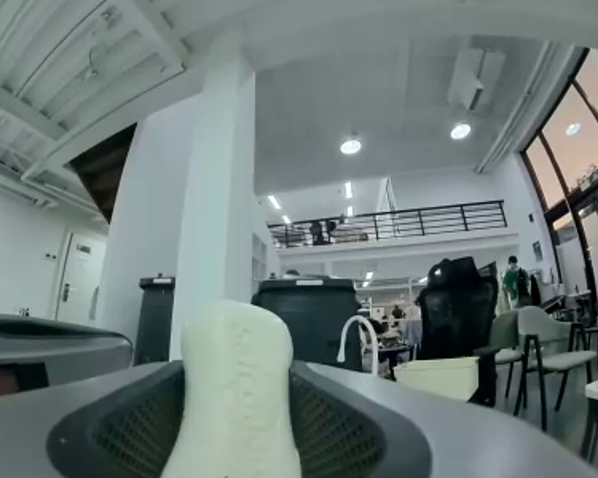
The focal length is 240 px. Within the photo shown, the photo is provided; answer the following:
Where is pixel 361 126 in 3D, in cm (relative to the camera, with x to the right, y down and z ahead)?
(154.9, -266.1, 554.0)

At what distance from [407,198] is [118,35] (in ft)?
22.949

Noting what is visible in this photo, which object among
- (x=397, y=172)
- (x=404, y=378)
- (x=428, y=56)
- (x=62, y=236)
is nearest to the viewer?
(x=404, y=378)

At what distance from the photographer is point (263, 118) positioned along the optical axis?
517.9 cm

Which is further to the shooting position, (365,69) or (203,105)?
(365,69)

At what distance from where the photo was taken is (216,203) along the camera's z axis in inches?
32.98

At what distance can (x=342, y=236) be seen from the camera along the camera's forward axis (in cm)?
678.2

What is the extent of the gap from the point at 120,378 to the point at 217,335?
43 mm

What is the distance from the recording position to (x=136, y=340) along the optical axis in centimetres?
108.7

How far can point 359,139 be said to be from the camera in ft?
19.379

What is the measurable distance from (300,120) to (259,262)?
151.86 inches

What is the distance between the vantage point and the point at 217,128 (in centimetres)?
96.0

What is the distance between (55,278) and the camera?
8.173ft

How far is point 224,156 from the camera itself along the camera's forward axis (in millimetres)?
900

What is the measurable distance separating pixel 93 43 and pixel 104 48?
3.69 inches

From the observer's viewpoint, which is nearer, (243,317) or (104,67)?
(243,317)

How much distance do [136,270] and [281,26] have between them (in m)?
1.735

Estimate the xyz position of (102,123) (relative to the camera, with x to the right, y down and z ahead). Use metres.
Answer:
(-1.602, -1.013, 1.487)

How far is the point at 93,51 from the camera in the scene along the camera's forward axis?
1082mm

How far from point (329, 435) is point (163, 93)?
1.968 meters

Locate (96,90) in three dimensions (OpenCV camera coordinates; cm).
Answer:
(-163.3, -130.4, 138.0)

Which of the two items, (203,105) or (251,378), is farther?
(203,105)

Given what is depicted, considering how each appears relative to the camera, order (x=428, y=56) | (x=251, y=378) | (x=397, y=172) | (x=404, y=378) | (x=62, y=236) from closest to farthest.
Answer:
(x=251, y=378) → (x=404, y=378) → (x=62, y=236) → (x=428, y=56) → (x=397, y=172)
